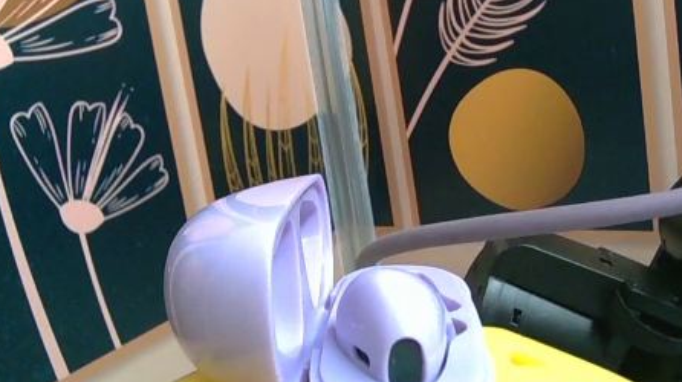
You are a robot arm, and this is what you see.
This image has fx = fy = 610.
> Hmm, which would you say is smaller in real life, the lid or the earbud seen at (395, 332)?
the earbud
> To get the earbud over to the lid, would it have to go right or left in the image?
left
